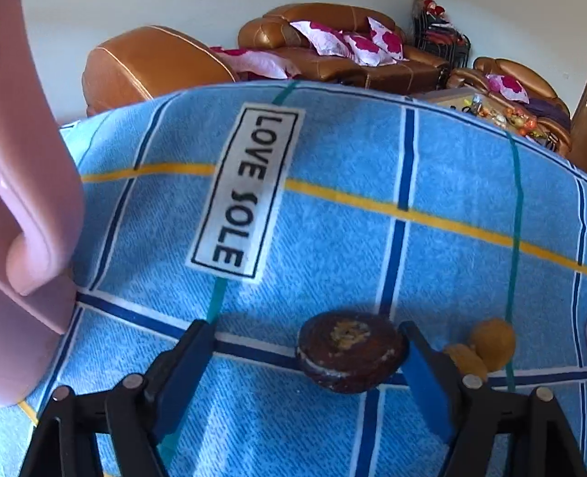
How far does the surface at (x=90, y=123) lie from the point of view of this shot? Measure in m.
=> The surface at (x=90, y=123) appears at a camera distance of 0.190 m.
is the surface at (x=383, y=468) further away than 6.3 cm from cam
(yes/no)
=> Yes.
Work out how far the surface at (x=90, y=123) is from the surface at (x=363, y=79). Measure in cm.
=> The estimated distance from the surface at (x=363, y=79) to the surface at (x=90, y=123) is 188.8 cm.
